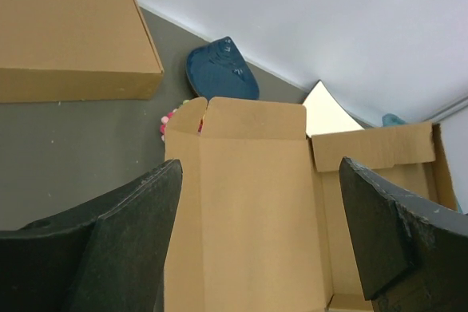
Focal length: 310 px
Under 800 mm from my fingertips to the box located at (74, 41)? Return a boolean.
true
